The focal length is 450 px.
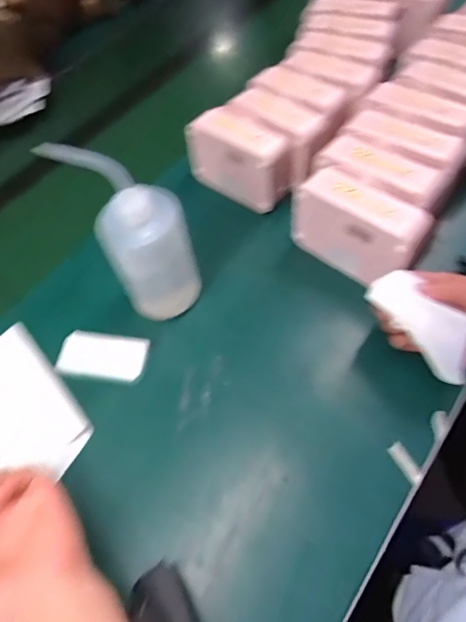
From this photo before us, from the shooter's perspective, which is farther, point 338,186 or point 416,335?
point 338,186

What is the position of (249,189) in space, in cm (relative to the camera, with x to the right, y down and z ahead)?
(1.9, -15.2, 54.6)

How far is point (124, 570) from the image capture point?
39.4 centimetres

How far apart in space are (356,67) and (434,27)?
0.13 meters

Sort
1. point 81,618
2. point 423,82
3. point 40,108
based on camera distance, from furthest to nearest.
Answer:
point 40,108 > point 423,82 > point 81,618

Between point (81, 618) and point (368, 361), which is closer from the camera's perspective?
point (81, 618)

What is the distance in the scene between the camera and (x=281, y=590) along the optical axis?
403mm

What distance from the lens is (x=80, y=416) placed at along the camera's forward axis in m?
0.46

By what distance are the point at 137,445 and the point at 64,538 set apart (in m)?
0.10

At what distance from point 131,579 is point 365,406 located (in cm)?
25.1

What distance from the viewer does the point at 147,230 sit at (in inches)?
15.72

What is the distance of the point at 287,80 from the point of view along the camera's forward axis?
54.5 centimetres

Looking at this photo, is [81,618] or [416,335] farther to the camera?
[416,335]

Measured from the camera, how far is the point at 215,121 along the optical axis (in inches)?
20.59

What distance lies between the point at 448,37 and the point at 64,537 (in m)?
0.68

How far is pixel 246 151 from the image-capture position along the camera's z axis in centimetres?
50.1

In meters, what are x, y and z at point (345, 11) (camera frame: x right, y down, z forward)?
(0.165, -0.434, 0.611)

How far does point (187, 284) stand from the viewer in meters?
0.49

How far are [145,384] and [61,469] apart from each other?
107 millimetres

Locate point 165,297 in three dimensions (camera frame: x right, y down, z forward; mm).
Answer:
(-73, -16, 486)

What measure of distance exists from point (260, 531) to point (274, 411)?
99mm

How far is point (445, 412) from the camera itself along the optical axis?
0.44 metres

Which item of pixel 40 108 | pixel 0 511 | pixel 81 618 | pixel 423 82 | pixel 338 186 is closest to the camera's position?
pixel 81 618
